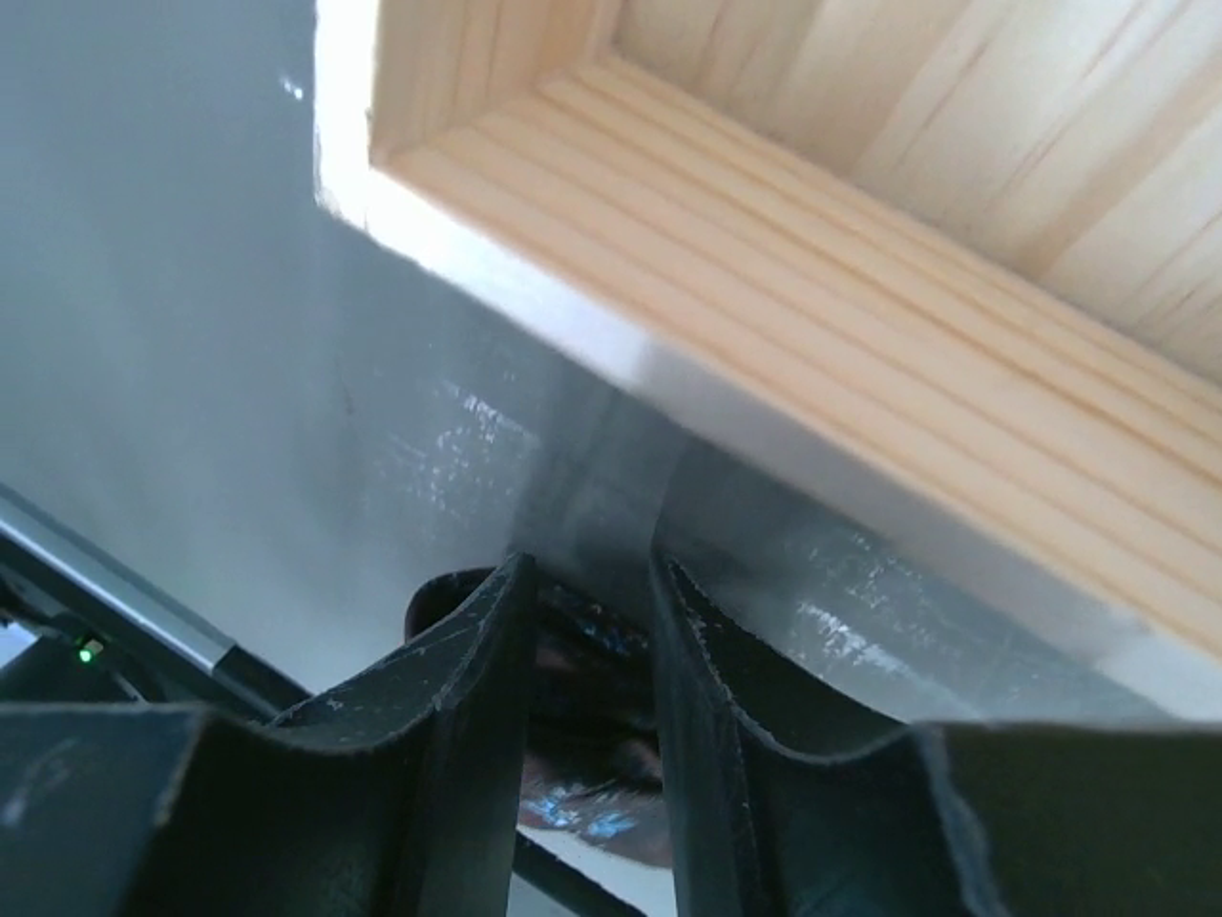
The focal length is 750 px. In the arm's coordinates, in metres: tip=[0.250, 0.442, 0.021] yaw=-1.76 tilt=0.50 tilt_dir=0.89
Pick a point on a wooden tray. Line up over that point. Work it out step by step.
Wooden tray: pixel (638, 172)
Where the gripper would land: (606, 545)
Error right in the picture ≈ 0.018 m
Error up in the picture ≈ 0.085 m
Picture right, in the arm's axes = (cos(yaw), sin(yaw)) = (cos(-1.76), sin(-1.76)) = (-0.188, -0.982)
Picture up, in the arm's axes = (-sin(yaw), cos(yaw)) = (0.982, -0.188)
Move = error right × picture right + error up × picture up = 0.018 × (-0.188, -0.982) + 0.085 × (0.982, -0.188) = (0.080, -0.034) m
Goal = tip + move = (0.250, 0.442) + (0.080, -0.034) = (0.330, 0.408) m
Distance to move = √(0.080² + (-0.034)²) = 0.087 m
Lined up before the move (within 0.02 m)? 0.087 ≥ 0.02, so no
